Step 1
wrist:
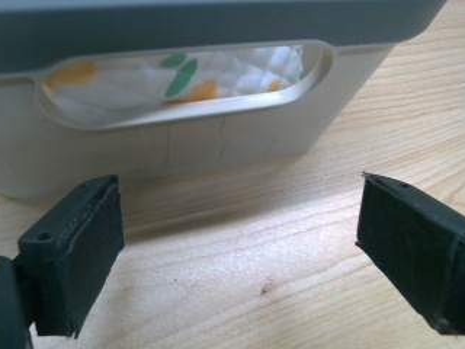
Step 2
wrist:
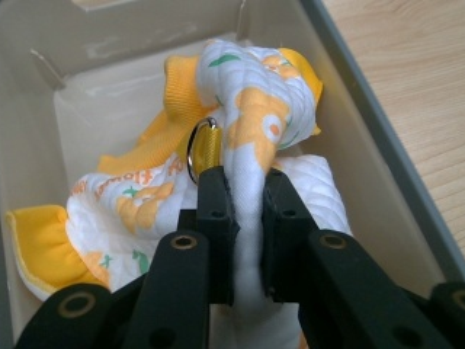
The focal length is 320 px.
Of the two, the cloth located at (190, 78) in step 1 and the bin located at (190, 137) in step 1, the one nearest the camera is the cloth.
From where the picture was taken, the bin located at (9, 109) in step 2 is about 17.4 centimeters away.
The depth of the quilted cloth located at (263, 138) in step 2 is 10.3 centimeters.
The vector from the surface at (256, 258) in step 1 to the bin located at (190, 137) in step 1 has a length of 5.9 centimeters.
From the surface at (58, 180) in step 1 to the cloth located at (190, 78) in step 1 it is 7.0 centimeters.
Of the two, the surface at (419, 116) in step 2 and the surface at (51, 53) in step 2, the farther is the surface at (419, 116) in step 2.
